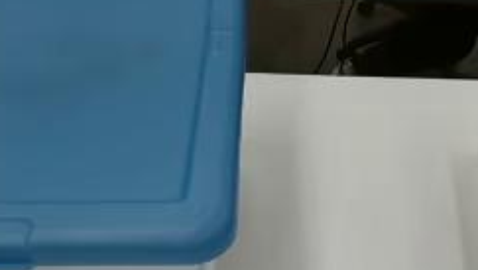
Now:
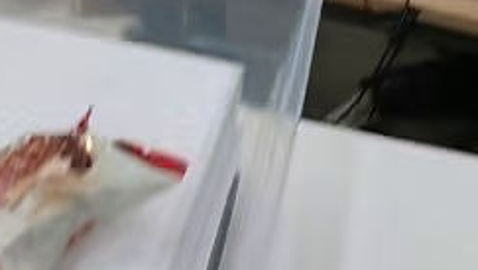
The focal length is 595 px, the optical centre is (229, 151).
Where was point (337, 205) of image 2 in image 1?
[300, 123]
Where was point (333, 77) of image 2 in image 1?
[311, 51]
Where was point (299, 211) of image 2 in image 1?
[271, 131]
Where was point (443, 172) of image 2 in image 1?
[381, 86]
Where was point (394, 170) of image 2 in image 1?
[342, 91]
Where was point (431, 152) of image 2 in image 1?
[371, 74]
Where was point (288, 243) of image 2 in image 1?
[265, 154]
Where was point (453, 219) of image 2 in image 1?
[390, 118]
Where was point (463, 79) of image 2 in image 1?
[429, 30]
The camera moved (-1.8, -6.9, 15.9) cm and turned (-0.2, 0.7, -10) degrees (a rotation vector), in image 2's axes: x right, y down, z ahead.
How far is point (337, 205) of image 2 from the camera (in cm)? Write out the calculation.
Match in image 1: (300, 123)
Lens distortion: small
Corrected for the turn = (300, 123) rotated by (0.2, -0.7, 10) degrees = (297, 133)
Parallax in y = 133 − 205 = -72 px
Pixels from centre = 133 − 151 = -18 px
Depth = (focal length × move down − pixels from centre × move ahead) ÷ parallax = (595 × (-6.9) − (-18) × 15.9) ÷ (-72) = (-4105.5 − (-286.2)) ÷ (-72) = -3819.3 ÷ (-72) = 53.0 cm
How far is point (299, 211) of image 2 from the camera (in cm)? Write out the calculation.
Match in image 1: (271, 131)
Lens distortion: small
Corrected for the turn = (271, 131) rotated by (0.2, -0.7, 10) degrees = (267, 136)
Parallax in y = 136 − 211 = -75 px
Pixels from centre = 136 − 151 = -15 px
Depth = (focal length × move down − pixels from centre × move ahead) ÷ parallax = (595 × (-6.9) − (-15) × 15.9) ÷ (-75) = (-4105.5 − (-238.5)) ÷ (-75) = -3867 ÷ (-75) = 51.6 cm
